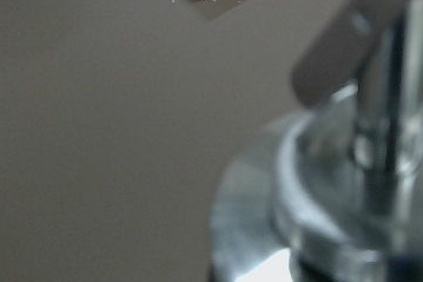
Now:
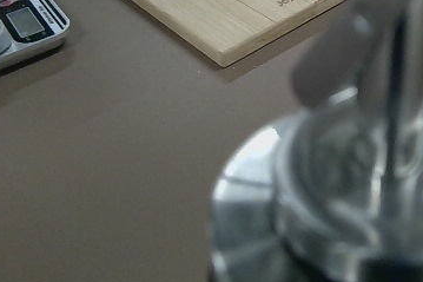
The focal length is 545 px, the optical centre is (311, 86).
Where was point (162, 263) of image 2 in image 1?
[135, 251]
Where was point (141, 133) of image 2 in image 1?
[107, 79]
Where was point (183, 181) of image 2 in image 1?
[157, 148]
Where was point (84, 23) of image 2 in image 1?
out of view
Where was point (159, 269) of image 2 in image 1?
[132, 258]
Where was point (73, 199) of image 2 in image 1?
[30, 161]
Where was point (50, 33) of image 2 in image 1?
out of view
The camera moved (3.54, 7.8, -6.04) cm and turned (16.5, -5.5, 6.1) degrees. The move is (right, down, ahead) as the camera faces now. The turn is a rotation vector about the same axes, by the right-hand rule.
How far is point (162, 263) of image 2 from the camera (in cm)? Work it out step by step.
Same point in image 1: (135, 251)
Lens distortion: small
Without the rotation = (135, 251) rotated by (-16.5, 5.5, -6.1) degrees = (200, 455)
Parallax in y = 455 − 263 = 192 px
Pixels from centre = 455 − 86 = 369 px
Depth = (focal length × move down − pixels from centre × move ahead) / parallax = (545 × 7.8 − 369 × (-6.04)) / 192 = (4251 − (-2228.76)) / 192 = 6479.76 / 192 = 33.7 cm
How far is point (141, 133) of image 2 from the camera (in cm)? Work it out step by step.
Same point in image 1: (107, 79)
Lens distortion: small
Without the rotation = (107, 79) rotated by (-16.5, 5.5, -6.1) degrees = (166, 257)
Parallax in y = 257 − 133 = 124 px
Pixels from centre = 257 − 86 = 171 px
Depth = (focal length × move down − pixels from centre × move ahead) / parallax = (545 × 7.8 − 171 × (-6.04)) / 124 = (4251 − (-1032.84)) / 124 = 5283.84 / 124 = 42.6 cm
